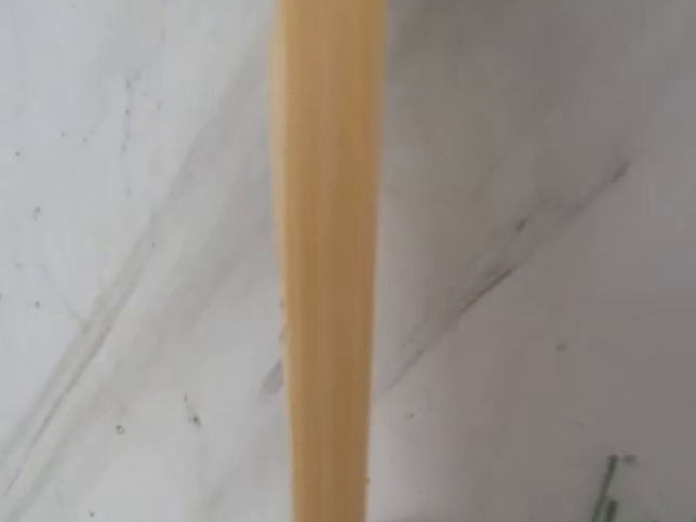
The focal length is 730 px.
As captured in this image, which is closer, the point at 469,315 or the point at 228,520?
the point at 469,315

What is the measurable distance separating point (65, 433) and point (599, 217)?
0.338 ft

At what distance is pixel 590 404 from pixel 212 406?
0.060 m

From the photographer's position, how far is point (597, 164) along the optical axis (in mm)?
86

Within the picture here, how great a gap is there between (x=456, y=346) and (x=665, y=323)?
25 mm

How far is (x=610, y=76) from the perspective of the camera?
8.5 cm

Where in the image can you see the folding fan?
(325, 295)

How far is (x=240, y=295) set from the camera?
0.113 meters

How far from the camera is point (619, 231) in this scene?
8.5 centimetres

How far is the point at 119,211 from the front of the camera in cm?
12.4

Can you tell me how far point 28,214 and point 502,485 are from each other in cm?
9.6

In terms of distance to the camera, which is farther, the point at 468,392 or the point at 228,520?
the point at 228,520

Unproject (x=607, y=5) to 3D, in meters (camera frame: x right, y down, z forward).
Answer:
(0.028, -0.025, 0.085)

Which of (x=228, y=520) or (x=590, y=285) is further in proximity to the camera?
(x=228, y=520)

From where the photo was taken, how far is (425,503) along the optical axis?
9.9 cm

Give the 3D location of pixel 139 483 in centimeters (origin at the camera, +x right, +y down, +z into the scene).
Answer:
(-3.8, 3.8, 12.7)

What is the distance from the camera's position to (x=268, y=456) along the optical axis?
0.113 metres

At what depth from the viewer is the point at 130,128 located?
122mm
